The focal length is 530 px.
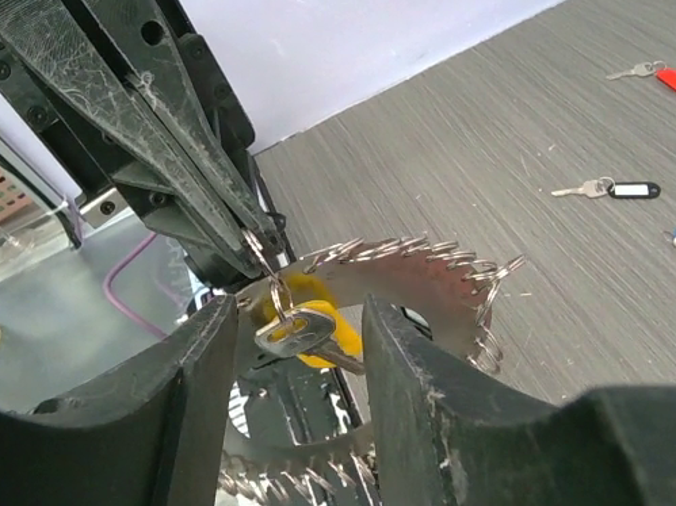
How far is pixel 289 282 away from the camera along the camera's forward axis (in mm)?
163

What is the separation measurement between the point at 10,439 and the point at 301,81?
818 mm

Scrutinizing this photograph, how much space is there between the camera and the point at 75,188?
0.80 metres

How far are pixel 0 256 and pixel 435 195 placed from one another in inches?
27.87

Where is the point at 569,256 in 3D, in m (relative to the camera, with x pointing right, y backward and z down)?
(0.234, -0.552, 0.003)

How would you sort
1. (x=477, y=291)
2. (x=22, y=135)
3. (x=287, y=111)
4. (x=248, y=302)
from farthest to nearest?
(x=287, y=111)
(x=22, y=135)
(x=477, y=291)
(x=248, y=302)

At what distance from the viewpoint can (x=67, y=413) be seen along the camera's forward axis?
6.5cm

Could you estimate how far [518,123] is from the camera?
2.230ft

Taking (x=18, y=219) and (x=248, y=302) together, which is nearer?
(x=248, y=302)

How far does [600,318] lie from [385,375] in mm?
467

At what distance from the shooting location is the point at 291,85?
80.9 centimetres

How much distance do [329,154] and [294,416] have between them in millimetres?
374

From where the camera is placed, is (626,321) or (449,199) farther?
(449,199)

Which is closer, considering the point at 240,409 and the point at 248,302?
the point at 248,302

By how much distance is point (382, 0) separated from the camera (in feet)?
2.50

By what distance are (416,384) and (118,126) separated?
0.406 ft

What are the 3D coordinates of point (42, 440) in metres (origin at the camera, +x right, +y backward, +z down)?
(-0.025, -0.044, 0.016)

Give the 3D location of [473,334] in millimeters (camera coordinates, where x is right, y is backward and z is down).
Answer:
(51, -206, 31)

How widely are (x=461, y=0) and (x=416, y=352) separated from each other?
0.83 m

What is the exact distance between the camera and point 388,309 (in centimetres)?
13.2

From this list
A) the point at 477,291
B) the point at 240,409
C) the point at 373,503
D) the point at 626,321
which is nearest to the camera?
the point at 477,291

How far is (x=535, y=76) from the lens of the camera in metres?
0.72

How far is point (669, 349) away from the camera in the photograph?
47.3cm
